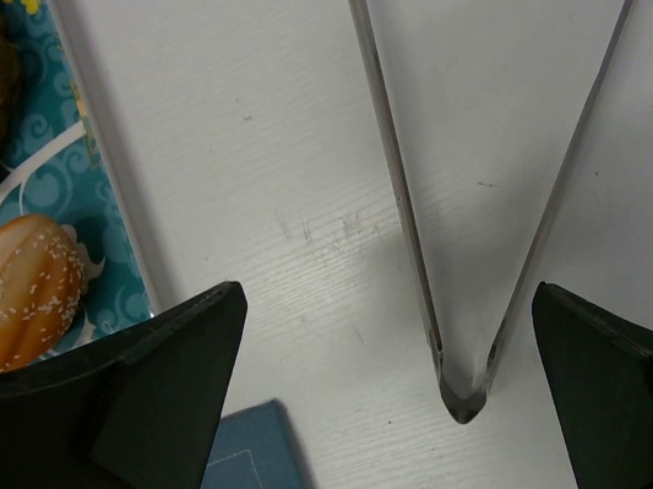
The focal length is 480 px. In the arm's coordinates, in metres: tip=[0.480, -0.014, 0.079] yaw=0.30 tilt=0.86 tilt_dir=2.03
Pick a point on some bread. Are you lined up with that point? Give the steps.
Bread: pixel (33, 288)
Spot straight below the gripper: (418, 268)
Gap right in the image ~ -0.169 m
Gap up in the image ~ -0.006 m
Image right, in the arm's axes = (cos(yaw), sin(yaw)) = (cos(0.30), sin(0.30)) = (0.955, 0.296)
Image up, in the arm's axes = (-sin(yaw), cos(yaw)) = (-0.296, 0.955)
Move = gap right * image right + gap up * image up = -0.169 * (0.955, 0.296) + (-0.006) * (-0.296, 0.955) = (-0.160, -0.056) m
Target = tip + move = (0.480, -0.014) + (-0.160, -0.056) = (0.320, -0.070) m
Distance to move = sqrt((-0.160)**2 + (-0.056)**2) = 0.170 m
Lined up (within 0.02 m)? 0.170 >= 0.02, so no
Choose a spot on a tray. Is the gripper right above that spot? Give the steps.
Tray: pixel (54, 155)
Spot straight below the gripper: (418, 268)
Gap right in the image ~ -0.194 m
Gap up in the image ~ 0.059 m
Image right, in the arm's axes = (cos(yaw), sin(yaw)) = (cos(0.30), sin(0.30)) = (0.955, 0.296)
Image up, in the arm's axes = (-sin(yaw), cos(yaw)) = (-0.296, 0.955)
Move = gap right * image right + gap up * image up = -0.194 * (0.955, 0.296) + 0.059 * (-0.296, 0.955) = (-0.203, -0.001) m
Target = tip + move = (0.480, -0.014) + (-0.203, -0.001) = (0.277, -0.015) m
Distance to move = sqrt((-0.203)**2 + (-0.001)**2) = 0.203 m
Lined up (within 0.02 m)? 0.203 >= 0.02, so no
